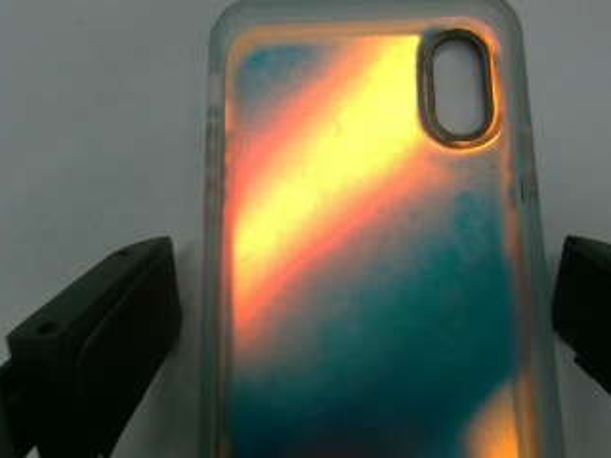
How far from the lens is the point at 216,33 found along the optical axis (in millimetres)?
117

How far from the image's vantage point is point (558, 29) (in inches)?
4.41

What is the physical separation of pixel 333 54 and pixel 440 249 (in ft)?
0.201

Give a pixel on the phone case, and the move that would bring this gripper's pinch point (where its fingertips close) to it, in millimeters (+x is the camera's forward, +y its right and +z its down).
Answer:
(369, 258), offset (-4, 2, 0)

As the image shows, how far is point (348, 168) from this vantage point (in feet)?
0.366

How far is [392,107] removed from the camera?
113mm

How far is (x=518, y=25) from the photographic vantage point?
0.113 metres

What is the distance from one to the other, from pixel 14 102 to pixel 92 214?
0.129 feet

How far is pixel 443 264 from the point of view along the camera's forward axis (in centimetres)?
10.7

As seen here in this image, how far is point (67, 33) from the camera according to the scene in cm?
11.8

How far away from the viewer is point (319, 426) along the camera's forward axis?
0.104 meters

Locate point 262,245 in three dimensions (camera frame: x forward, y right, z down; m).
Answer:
(0.111, -0.011, 0.004)

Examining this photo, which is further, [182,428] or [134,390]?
[182,428]

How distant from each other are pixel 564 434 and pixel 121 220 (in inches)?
4.98

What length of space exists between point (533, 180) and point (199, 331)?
95 mm

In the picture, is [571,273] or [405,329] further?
[405,329]

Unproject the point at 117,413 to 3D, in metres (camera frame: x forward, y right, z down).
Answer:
(0.070, -0.031, 0.031)
